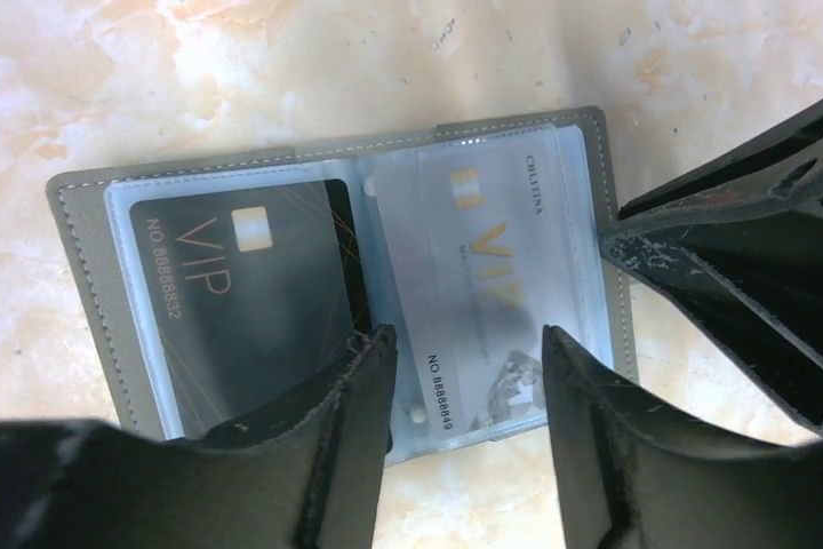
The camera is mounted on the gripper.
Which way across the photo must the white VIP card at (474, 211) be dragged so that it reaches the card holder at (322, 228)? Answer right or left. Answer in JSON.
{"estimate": "left"}

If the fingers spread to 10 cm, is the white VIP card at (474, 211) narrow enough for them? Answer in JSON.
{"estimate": true}

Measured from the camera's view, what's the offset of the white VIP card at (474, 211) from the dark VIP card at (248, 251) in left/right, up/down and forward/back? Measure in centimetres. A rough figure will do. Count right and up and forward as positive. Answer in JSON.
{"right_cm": 6, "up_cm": 1, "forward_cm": 2}

